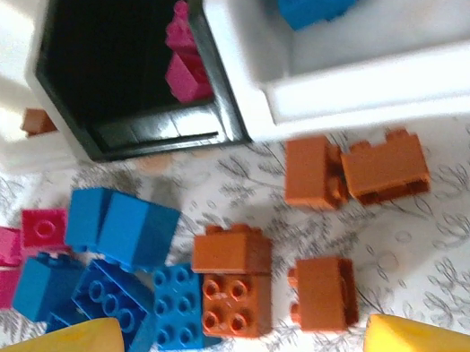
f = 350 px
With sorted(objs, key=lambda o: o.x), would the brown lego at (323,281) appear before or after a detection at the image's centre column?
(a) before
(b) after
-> (b) after
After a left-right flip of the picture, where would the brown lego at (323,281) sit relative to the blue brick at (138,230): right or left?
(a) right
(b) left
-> (b) left
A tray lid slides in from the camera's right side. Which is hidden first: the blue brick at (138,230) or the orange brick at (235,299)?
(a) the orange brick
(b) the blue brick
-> (a) the orange brick
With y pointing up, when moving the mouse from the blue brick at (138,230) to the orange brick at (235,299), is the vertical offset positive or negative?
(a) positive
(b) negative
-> (b) negative
